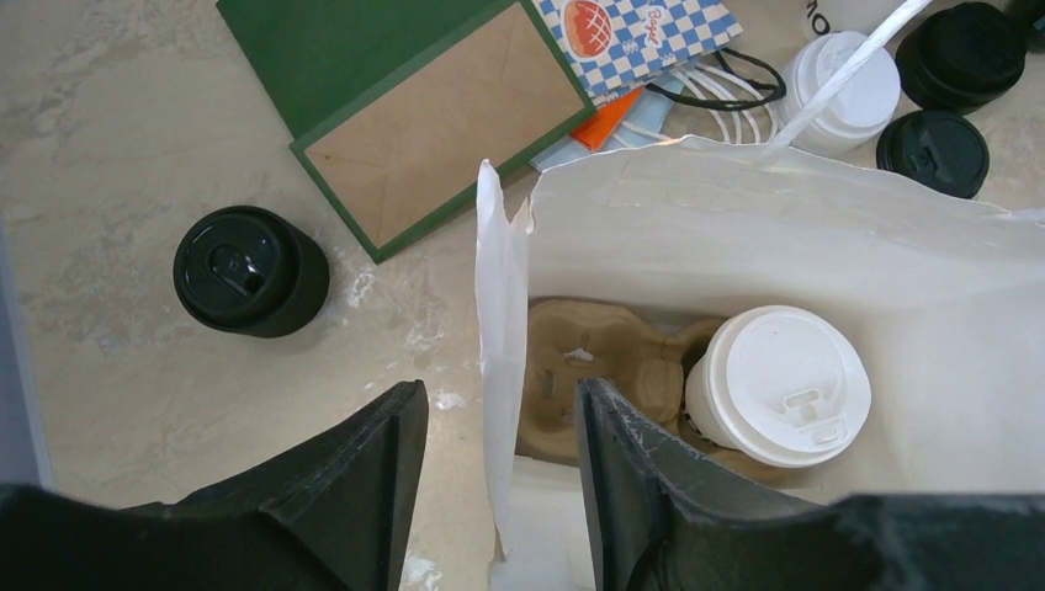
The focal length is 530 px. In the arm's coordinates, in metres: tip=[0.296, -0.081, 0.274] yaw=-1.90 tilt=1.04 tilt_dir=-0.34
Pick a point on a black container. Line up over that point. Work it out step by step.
Black container: at (252, 270)
Going straight down, the gripper lands at: (511, 406)
Error right in the image ~ -0.172 m
Error up in the image ~ 0.087 m
Image right, in the arm's axes = (cos(yaw), sin(yaw)) = (cos(-1.90), sin(-1.90)) = (-0.323, -0.946)
Image up, in the arm's axes = (-sin(yaw), cos(yaw)) = (0.946, -0.323)
Move = error right * image right + error up * image up = -0.172 * (-0.323, -0.946) + 0.087 * (0.946, -0.323) = (0.138, 0.135) m
New position = tip + move = (0.296, -0.081) + (0.138, 0.135) = (0.434, 0.054) m
Length of the move = sqrt(0.138**2 + 0.135**2) = 0.193 m
Lined up to begin with (within 0.02 m)? 0.193 >= 0.02, so no
